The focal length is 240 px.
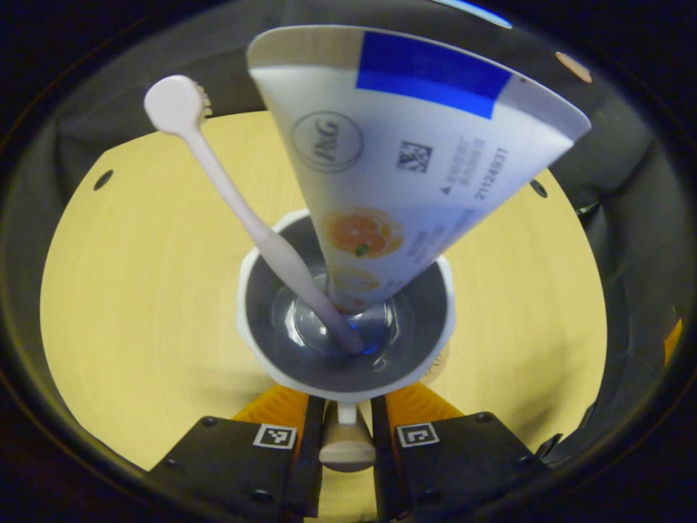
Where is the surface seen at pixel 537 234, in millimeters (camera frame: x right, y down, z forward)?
(341, -59, 315)

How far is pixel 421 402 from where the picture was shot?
0.295 ft

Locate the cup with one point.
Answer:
(347,305)

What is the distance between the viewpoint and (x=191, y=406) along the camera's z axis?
6.16 inches

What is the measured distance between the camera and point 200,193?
0.26m

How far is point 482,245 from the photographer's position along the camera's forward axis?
0.28 m

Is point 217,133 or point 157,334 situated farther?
point 217,133

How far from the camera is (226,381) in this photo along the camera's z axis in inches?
7.02

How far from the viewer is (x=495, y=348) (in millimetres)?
228

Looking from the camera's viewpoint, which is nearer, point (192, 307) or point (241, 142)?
point (192, 307)

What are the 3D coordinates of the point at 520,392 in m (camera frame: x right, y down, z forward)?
(0.241, 0.205, 0.205)

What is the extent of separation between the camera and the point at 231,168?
0.911 feet

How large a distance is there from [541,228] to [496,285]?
212 mm

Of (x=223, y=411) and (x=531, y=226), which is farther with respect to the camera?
(x=531, y=226)

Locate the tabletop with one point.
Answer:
[136,305]

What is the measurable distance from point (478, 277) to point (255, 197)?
301 mm

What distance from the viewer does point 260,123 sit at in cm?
32.8

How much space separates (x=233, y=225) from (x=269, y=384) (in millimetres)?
200

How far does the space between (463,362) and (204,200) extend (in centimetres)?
39.0
